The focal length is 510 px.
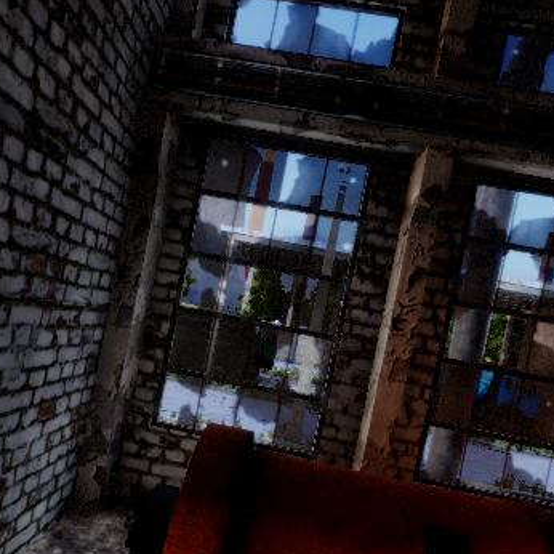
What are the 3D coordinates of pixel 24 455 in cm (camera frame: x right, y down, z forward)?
(-306, 217, 590)

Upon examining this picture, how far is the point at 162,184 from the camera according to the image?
27.3 ft

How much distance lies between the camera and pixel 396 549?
13.9ft

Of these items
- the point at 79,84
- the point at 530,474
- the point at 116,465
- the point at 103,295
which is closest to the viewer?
the point at 79,84

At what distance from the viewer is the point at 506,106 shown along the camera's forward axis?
7.85m

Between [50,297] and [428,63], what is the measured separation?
7.01 metres

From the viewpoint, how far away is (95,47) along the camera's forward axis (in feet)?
20.4

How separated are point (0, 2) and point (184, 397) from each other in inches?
731

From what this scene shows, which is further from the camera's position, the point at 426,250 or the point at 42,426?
the point at 426,250

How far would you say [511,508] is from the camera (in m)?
4.95

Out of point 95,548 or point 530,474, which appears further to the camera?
point 530,474

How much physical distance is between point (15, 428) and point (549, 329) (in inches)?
1402

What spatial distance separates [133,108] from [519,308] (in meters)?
34.3

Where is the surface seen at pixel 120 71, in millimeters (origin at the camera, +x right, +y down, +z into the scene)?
(-2084, -2686, 7035)

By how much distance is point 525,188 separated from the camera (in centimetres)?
874

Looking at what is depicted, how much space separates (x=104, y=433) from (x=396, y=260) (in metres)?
5.40

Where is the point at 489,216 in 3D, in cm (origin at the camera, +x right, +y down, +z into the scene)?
(386, -104, 970)

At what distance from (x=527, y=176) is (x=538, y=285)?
19.3m

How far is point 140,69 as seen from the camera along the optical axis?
25.3 feet

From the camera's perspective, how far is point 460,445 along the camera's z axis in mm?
9320

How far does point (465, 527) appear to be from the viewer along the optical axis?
4498 millimetres

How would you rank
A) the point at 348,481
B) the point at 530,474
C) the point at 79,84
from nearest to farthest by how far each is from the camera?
the point at 348,481
the point at 79,84
the point at 530,474

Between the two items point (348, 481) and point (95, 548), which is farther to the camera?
point (95, 548)
